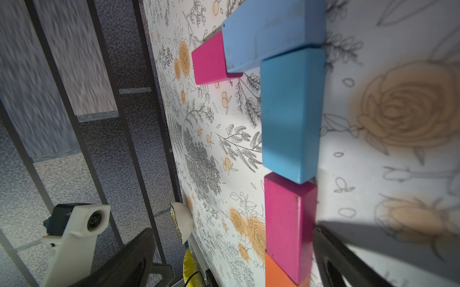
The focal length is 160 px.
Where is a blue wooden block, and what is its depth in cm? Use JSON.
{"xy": [293, 72], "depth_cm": 7.5}
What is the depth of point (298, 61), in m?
0.07
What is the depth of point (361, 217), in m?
0.08
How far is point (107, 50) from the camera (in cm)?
36.9
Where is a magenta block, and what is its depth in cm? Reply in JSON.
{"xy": [290, 197], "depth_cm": 9.3}
